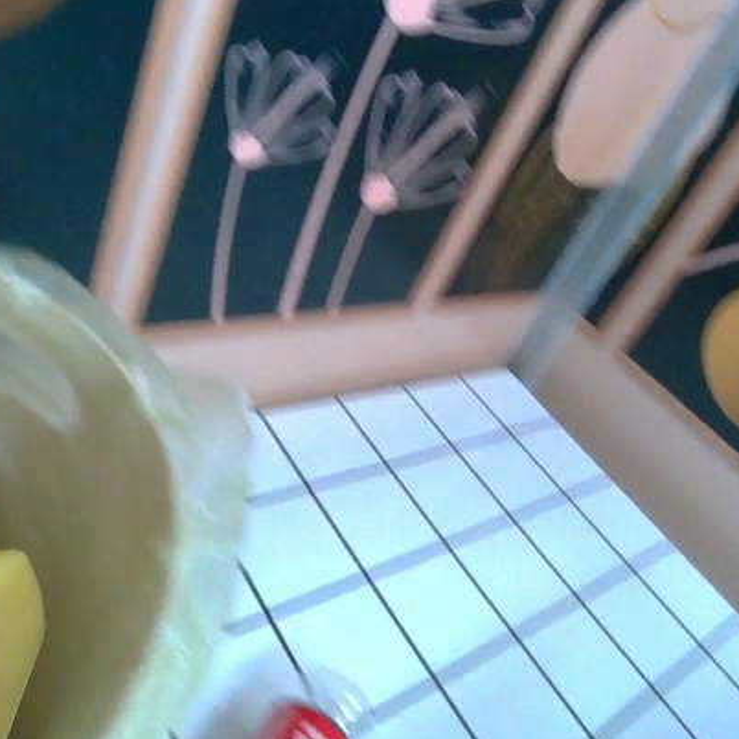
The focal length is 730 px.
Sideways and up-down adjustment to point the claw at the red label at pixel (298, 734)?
Left: 5.5 centimetres, down: 33.7 centimetres.
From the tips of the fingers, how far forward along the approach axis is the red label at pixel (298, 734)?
20.7 centimetres.
